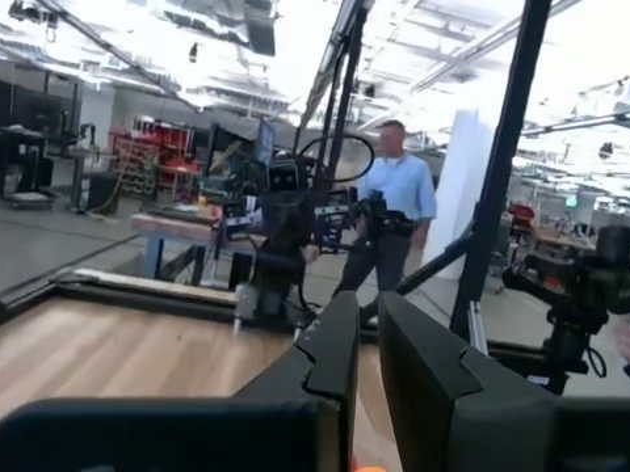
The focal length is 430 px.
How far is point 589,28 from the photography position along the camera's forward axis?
130.69 inches

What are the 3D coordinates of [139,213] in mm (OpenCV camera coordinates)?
(-722, -95, 1793)

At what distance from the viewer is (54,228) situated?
13.291 feet

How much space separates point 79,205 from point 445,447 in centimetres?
522.0

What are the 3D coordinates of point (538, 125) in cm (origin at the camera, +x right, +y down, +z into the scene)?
(228.8, -113.4, 421.8)

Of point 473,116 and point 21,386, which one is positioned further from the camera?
point 473,116

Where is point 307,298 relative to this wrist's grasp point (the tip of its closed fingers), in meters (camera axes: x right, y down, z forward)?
(-0.028, 0.097, 0.691)

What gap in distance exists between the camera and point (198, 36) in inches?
171.02

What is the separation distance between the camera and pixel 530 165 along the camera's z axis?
14.140 ft

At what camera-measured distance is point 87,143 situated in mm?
4562

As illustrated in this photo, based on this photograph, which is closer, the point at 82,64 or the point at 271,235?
the point at 271,235

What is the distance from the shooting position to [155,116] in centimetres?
452.6

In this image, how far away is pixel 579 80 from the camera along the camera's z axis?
3.950 m

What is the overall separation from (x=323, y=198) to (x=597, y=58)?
4.185m

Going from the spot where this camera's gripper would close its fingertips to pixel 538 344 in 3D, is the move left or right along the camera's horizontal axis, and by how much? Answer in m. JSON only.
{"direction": "right", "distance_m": 0.469}

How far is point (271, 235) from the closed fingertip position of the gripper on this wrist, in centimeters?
58.8

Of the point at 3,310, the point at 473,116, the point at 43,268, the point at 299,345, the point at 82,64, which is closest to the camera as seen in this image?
the point at 299,345

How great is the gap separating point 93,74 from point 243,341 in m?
4.719

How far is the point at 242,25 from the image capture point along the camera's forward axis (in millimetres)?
4009

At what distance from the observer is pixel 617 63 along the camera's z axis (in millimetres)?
3616

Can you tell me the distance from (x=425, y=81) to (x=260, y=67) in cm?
170.1

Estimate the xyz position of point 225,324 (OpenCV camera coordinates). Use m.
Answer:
(-0.156, 0.155, 0.750)

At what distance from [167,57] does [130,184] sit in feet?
4.488

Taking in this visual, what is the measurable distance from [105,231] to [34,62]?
6.304 ft

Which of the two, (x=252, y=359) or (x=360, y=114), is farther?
(x=360, y=114)

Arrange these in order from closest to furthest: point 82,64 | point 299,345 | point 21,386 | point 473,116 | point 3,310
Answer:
1. point 299,345
2. point 21,386
3. point 3,310
4. point 473,116
5. point 82,64

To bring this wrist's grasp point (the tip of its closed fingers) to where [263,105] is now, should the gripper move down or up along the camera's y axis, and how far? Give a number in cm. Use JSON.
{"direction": "up", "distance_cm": 140.3}
